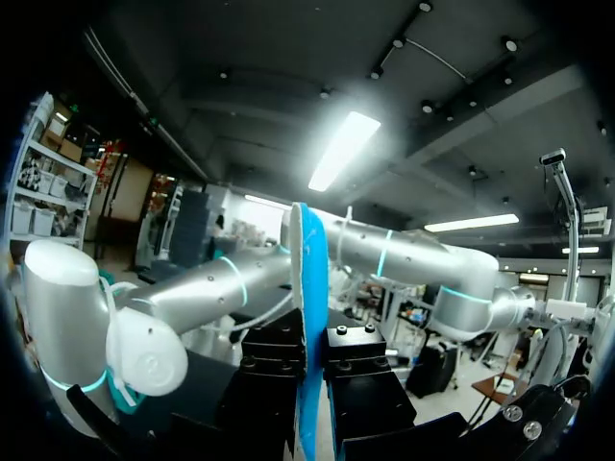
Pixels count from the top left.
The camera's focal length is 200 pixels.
how far away is the surface at x=203, y=96 from the camera in this shot
Answer:
about 2.04 m
how far away is the surface at x=318, y=118 from the camera in this shot
Answer:
about 2.25 m
how far away is the surface at x=323, y=181 from the camera in this shot
Answer:
about 3.15 m
how far away is the surface at x=157, y=187 from the camera in this shot
Answer:
about 3.24 m
how far away is the surface at x=419, y=199 from the camera in this shot
Answer:
about 3.52 m
